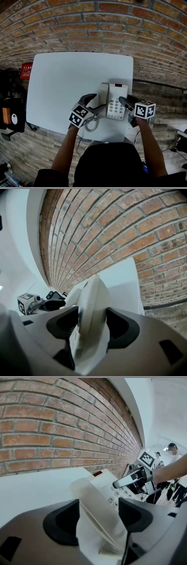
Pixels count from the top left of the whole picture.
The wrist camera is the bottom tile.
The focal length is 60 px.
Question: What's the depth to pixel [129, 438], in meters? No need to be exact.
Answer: Estimated at 0.79 meters.

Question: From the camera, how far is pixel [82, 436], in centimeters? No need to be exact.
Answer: Somewhere near 34 centimeters.

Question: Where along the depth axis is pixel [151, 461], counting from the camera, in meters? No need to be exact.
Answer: It's roughly 0.16 meters from the lens.

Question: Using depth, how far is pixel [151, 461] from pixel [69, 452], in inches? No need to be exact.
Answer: I'd say 16 inches.

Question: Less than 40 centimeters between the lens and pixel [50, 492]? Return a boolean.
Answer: true

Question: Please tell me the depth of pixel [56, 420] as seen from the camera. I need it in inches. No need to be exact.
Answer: Approximately 8 inches.

